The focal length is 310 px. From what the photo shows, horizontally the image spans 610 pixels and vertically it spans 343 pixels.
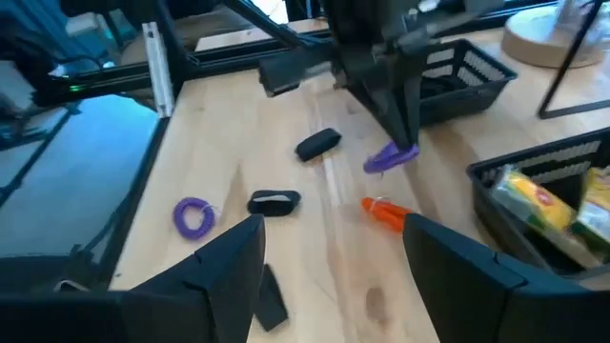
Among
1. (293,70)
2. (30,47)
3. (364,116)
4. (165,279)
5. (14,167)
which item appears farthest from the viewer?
(14,167)

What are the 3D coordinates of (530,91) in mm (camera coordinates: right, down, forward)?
(298, -108, 417)

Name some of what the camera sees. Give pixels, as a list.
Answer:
- orange coiled band (383, 213)

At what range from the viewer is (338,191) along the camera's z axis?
344mm

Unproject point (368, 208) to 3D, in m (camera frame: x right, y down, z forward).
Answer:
(0.058, 0.038, 0.316)

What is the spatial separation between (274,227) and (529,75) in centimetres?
42.2

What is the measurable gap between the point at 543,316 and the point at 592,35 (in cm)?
54.4

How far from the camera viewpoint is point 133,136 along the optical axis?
6.117 feet

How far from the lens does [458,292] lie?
74 mm

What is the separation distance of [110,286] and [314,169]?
0.24 metres

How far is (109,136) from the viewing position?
1.91 m

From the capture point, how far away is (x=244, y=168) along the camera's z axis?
1.278 feet

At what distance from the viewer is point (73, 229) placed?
1.42 meters

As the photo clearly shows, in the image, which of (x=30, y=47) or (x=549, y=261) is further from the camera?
(x=30, y=47)

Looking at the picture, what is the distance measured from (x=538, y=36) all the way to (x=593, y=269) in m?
0.39

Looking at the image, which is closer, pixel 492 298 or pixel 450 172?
pixel 492 298

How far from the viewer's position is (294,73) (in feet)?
0.68

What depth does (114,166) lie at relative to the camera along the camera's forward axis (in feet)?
5.55
